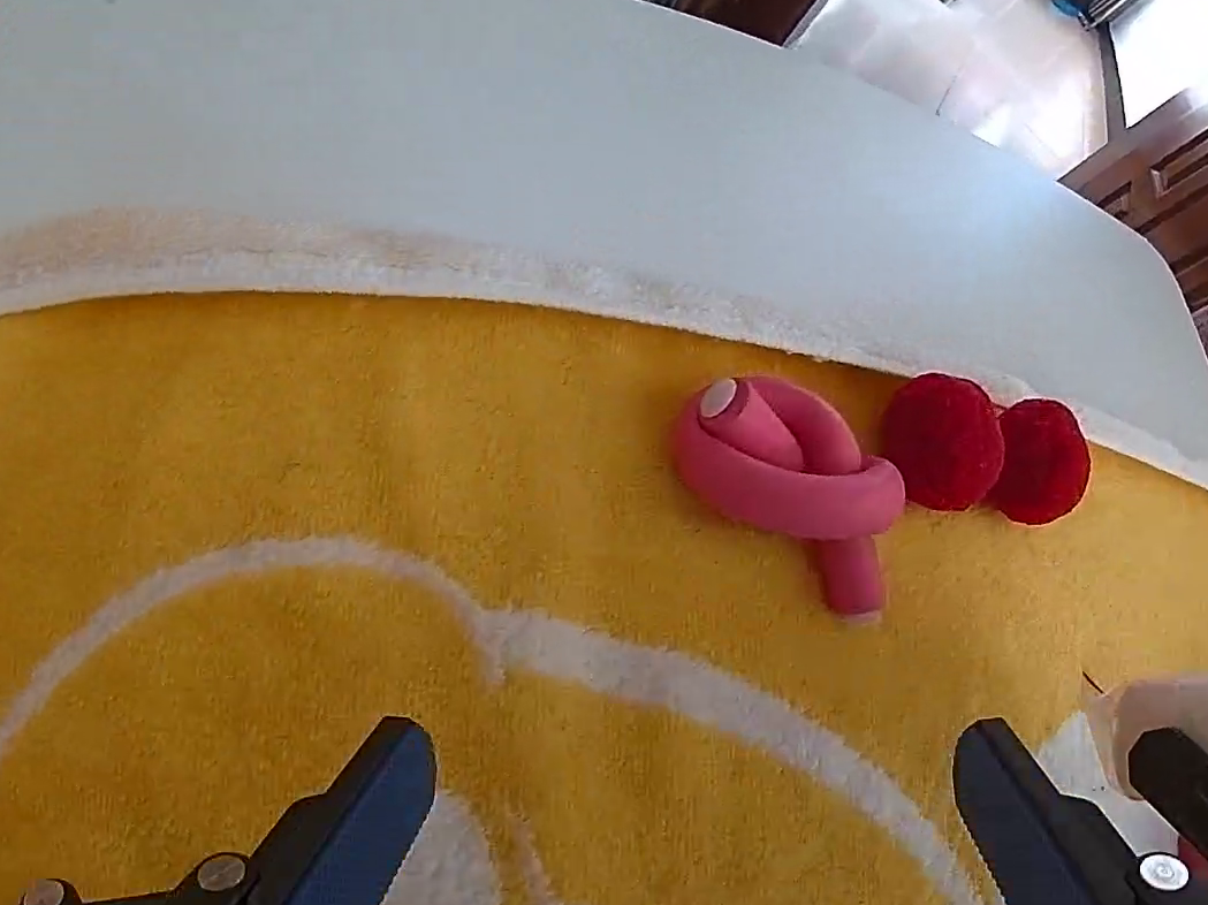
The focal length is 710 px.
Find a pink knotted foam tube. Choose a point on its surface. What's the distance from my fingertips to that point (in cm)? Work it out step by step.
Where the fingertips would meet: pixel (691, 713), depth ~ 13.1 cm
Pink knotted foam tube: pixel (761, 448), depth ~ 17.1 cm
Ahead = object depth - fingertip depth = 17.1 - 13.1 = 4.0 cm
Right of the fingertips ~ 1.7 cm
Down from the fingertips ~ -5.4 cm
Total distance = sqrt(ahead**2 + right**2 + down**2) = sqrt(4.0**2 + 1.7**2 + (-5.4)**2) = 6.9 cm
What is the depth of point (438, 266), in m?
0.160
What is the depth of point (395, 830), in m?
0.095
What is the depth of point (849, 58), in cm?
156.9
